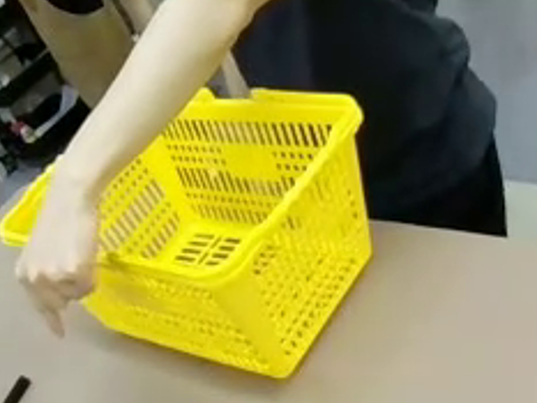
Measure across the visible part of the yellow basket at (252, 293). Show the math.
Physical span ≈ 28.6 cm
Opposite edges: (214, 360), (258, 91)
Span in pixels = √((258 − 214)² + (360 − 91)²) = 273 px
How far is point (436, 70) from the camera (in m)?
0.95
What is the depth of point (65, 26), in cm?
225.7
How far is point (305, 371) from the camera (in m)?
0.83
